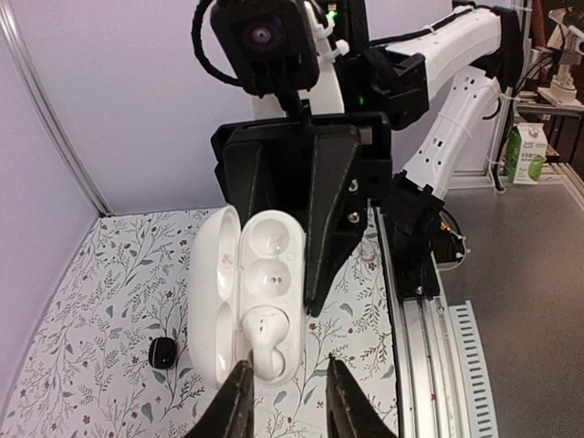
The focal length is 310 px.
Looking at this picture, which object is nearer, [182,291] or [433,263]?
[433,263]

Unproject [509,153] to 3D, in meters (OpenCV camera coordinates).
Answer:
(0.502, -0.139, 0.580)

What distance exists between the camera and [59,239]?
0.628m

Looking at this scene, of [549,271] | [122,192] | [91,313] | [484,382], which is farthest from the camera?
[122,192]

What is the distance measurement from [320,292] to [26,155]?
2.504 feet

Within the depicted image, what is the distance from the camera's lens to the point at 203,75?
0.536 meters

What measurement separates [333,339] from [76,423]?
0.452m

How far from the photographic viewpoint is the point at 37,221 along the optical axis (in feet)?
1.849

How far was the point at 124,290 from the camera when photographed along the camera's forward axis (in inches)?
21.61

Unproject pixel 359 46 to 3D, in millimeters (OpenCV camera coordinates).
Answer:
(53, -128, 209)

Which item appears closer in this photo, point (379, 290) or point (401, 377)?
point (401, 377)

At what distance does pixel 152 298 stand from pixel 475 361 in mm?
546

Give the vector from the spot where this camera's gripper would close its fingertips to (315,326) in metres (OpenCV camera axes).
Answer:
(0.038, 0.115, 0.352)

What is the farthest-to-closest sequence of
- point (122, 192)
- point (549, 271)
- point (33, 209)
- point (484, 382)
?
point (122, 192), point (33, 209), point (549, 271), point (484, 382)

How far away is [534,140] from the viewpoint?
1.660 feet

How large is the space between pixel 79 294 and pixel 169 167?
358 mm

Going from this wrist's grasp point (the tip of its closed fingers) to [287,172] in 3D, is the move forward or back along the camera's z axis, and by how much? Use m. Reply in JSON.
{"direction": "forward", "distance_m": 0.070}

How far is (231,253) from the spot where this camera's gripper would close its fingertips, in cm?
4.5

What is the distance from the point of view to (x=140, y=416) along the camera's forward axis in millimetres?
363

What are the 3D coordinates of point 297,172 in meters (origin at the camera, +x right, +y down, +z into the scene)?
(0.005, -0.022, 0.163)

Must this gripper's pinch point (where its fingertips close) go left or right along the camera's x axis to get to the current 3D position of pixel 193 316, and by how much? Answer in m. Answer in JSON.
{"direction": "left", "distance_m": 0.032}

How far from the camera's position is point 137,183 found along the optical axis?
2.395 ft

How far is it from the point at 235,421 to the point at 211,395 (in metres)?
0.395

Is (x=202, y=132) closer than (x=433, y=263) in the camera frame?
No

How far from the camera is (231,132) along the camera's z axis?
174 millimetres

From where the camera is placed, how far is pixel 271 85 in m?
0.126

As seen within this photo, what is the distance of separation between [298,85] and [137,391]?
0.490 metres
